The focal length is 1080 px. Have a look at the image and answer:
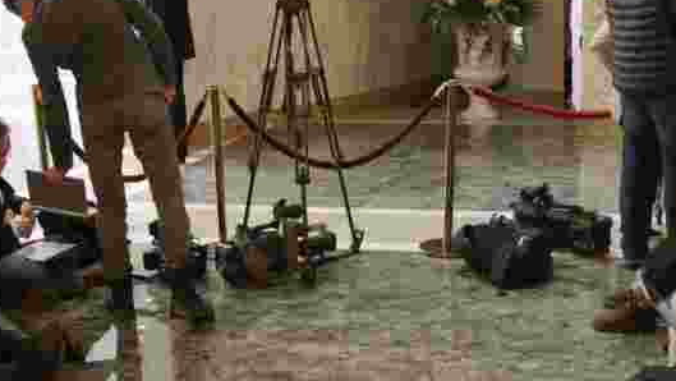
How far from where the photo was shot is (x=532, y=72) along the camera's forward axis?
1620 cm

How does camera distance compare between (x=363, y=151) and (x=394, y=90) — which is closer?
(x=363, y=151)

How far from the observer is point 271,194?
25.3 ft

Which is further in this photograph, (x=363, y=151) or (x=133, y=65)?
(x=363, y=151)

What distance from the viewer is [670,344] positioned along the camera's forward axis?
4.10m

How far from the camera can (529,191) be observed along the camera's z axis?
5875 mm

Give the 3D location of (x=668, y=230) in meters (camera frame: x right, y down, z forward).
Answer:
(1.57, 0.19, 5.09)

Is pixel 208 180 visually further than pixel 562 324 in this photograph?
Yes

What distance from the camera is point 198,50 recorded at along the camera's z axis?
957cm

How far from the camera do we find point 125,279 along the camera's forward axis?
202 inches

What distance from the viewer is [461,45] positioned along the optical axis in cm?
1207

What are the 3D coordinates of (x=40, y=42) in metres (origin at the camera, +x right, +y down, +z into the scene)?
(-1.26, -0.62, 4.67)

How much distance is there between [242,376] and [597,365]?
1.40 meters

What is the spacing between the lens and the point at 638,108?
5162mm

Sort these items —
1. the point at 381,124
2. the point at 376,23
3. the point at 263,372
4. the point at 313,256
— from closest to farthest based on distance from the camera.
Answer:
1. the point at 263,372
2. the point at 313,256
3. the point at 381,124
4. the point at 376,23

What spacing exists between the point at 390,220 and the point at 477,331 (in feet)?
7.11

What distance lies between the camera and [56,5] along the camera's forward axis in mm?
4641

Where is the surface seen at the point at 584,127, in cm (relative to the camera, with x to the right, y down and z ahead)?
(234, -60, 1019)

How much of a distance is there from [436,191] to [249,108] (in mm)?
3433

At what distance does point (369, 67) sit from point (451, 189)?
7.52 m

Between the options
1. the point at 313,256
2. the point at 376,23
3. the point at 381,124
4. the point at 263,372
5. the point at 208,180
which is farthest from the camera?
the point at 376,23

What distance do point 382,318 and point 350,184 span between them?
3.14m

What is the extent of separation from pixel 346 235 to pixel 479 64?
5972 millimetres
